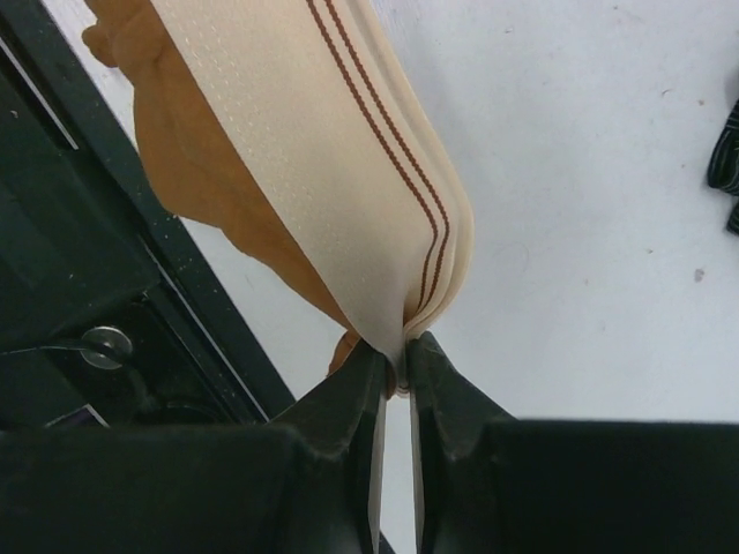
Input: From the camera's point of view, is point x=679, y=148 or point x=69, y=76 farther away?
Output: point x=679, y=148
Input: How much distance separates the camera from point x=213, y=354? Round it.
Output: about 14 inches
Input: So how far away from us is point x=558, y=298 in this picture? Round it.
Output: about 14 inches
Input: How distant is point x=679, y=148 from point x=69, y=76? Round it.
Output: about 15 inches
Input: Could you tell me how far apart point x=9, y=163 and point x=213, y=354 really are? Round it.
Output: about 6 inches
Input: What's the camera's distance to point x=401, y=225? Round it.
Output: about 5 inches
